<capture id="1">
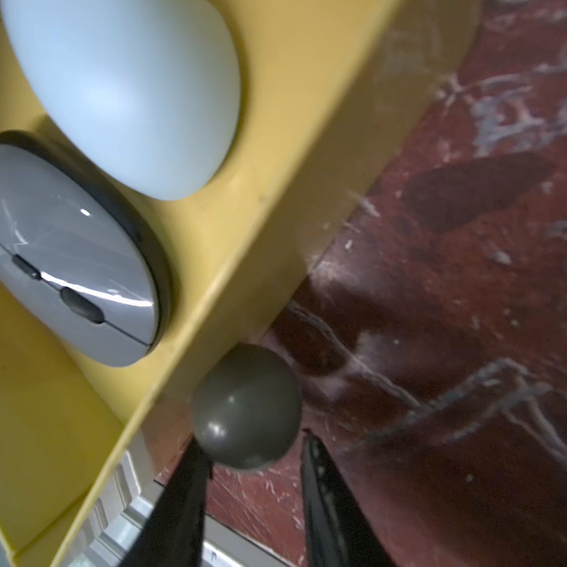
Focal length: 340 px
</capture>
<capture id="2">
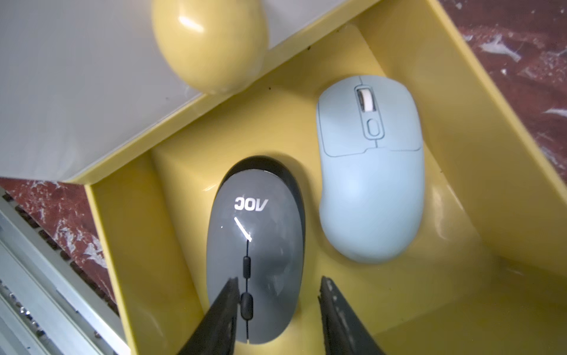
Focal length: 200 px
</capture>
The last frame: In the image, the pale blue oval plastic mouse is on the right.
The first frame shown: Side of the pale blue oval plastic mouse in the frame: left.
